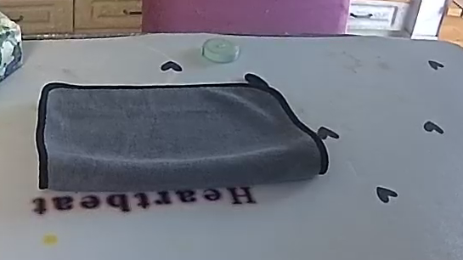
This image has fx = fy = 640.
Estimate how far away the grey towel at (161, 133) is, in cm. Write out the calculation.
Physical size ~ 29.7 cm
Endpoints: (36, 139), (307, 128)
Apparent size = sqrt((307 - 36)**2 + (139 - 128)**2) = 271 px
Distance = focal length * physical size / apparent size = 640 * 29.7 / 271 = 70.1 cm
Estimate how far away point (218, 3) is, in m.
2.082
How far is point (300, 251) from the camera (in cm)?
57.9
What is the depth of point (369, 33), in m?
2.605
